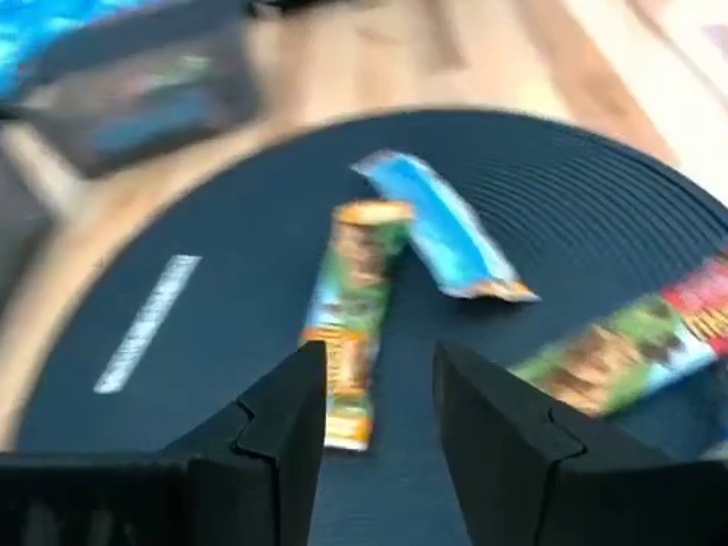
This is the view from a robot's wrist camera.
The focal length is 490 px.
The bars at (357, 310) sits 0.23 meters from the camera.
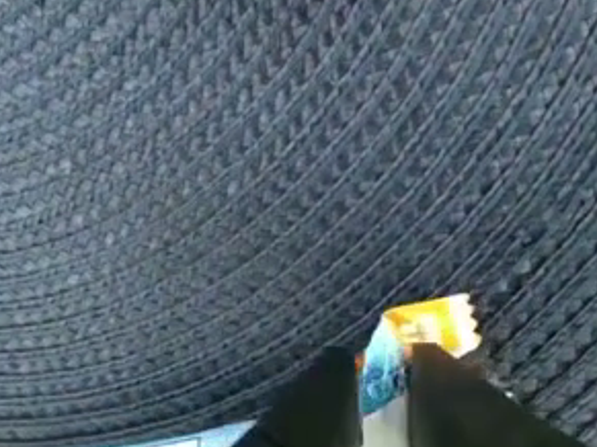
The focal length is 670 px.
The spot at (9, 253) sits 0.14 meters from the camera.
